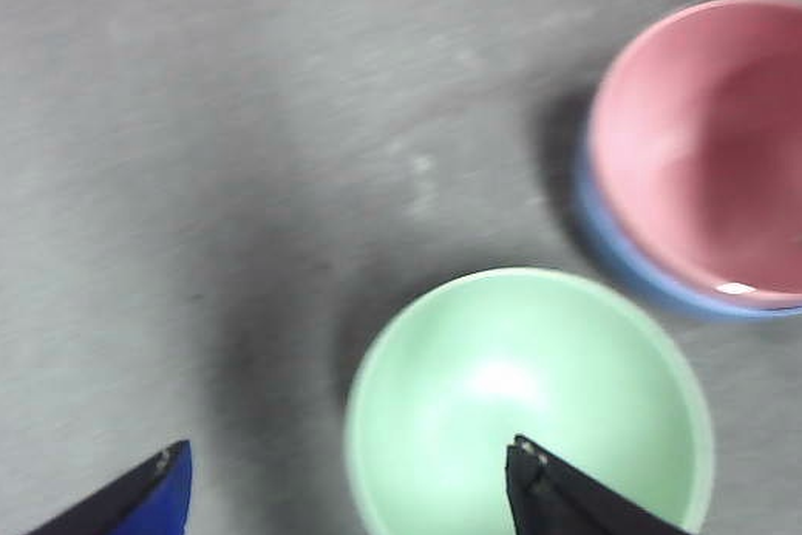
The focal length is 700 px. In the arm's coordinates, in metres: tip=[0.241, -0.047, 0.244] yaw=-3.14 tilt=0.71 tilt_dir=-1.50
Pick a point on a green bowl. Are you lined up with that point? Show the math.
Green bowl: pixel (495, 382)
Going straight down, the gripper lands at: (376, 522)
Offset right in the picture ≈ 0.062 m
Offset up in the picture ≈ 0.075 m
Picture right, in the arm's axes = (cos(yaw), sin(yaw)) = (cos(-3.14), sin(-3.14)) = (-1.000, -0.002)
Picture up, in the arm's axes = (-sin(yaw), cos(yaw)) = (0.002, -1.000)
Move = offset right × picture right + offset up × picture up = 0.062 × (-1.000, -0.002) + 0.075 × (0.002, -1.000) = (-0.062, -0.075) m
New position = tip + move = (0.241, -0.047) + (-0.062, -0.075) = (0.179, -0.122) m
Length of the move = √((-0.062)² + (-0.075)²) = 0.097 m
Lined up (within 0.02 m)? 0.097 ≥ 0.02, so no
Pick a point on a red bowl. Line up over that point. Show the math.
Red bowl: pixel (720, 149)
Going straight down, the gripper lands at: (376, 522)
Offset right in the picture ≈ 0.193 m
Offset up in the picture ≈ 0.203 m
Picture right, in the arm's axes = (cos(yaw), sin(yaw)) = (cos(-3.14), sin(-3.14)) = (-1.000, -0.002)
Picture up, in the arm's axes = (-sin(yaw), cos(yaw)) = (0.002, -1.000)
Move = offset right × picture right + offset up × picture up = 0.193 × (-1.000, -0.002) + 0.203 × (0.002, -1.000) = (-0.193, -0.203) m
New position = tip + move = (0.241, -0.047) + (-0.193, -0.203) = (0.048, -0.250) m
Length of the move = √((-0.193)² + (-0.203)²) = 0.280 m
Lined up before the move (within 0.02 m)? 0.280 ≥ 0.02, so no
